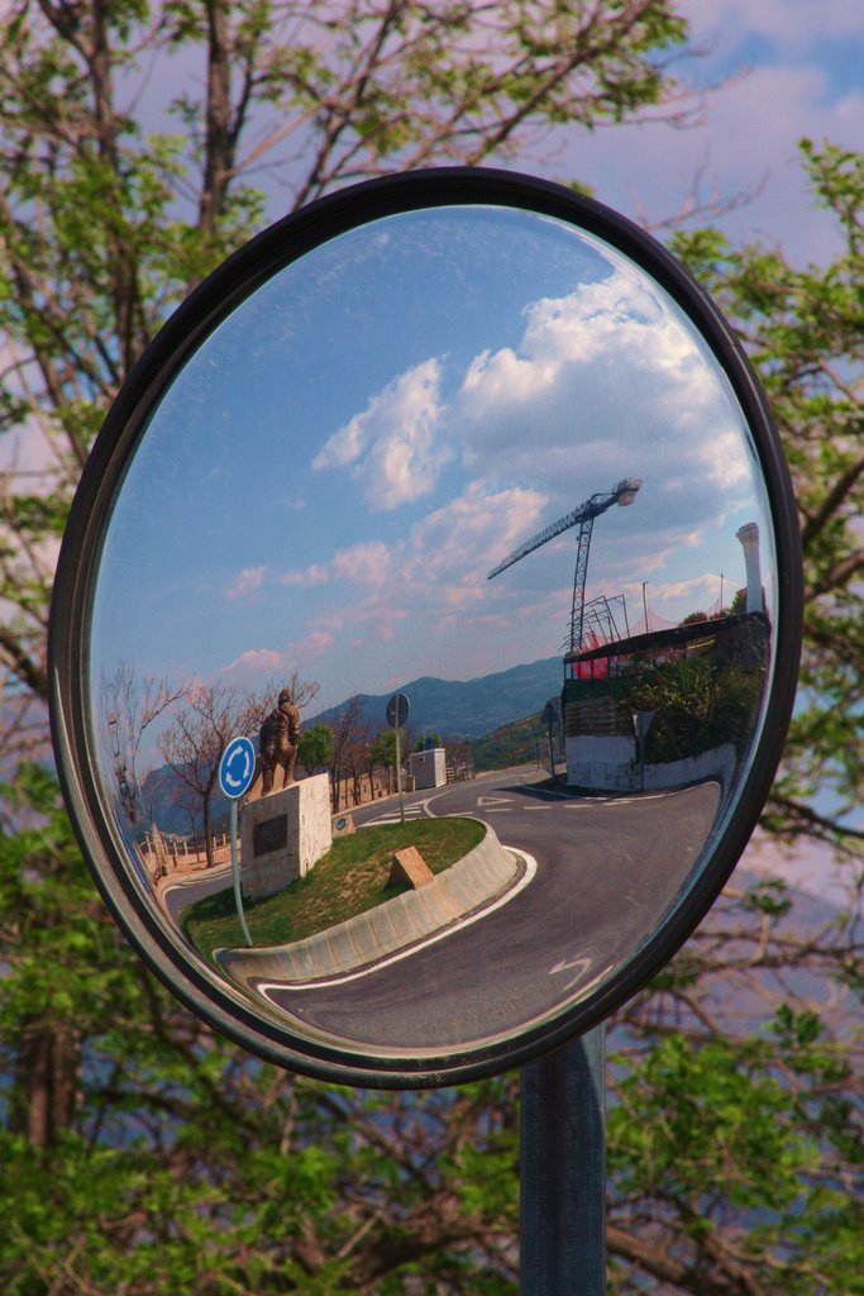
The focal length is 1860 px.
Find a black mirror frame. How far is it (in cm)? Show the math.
Position in the image: (89, 556)
Edge pixels: (334, 1081), (457, 167)
Apparent span = √((457 − 334)² + (1081 − 167)²) = 922 px
Physical span ≈ 81.1 cm
Distance = focal length × physical span / apparent span = 1860 × 81.1 / 922 = 163.6 cm
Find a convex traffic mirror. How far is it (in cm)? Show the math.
Position in the image: (453, 579)
Edge pixels: (343, 1077), (505, 176)
Apparent span = √((505 − 343)² + (1077 − 176)²) = 915 px
Physical span ≈ 76.0 cm
Distance = focal length × physical span / apparent span = 1860 × 76.0 / 915 = 154.5 cm
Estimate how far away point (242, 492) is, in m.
1.64
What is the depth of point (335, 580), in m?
1.57
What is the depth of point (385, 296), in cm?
164.0
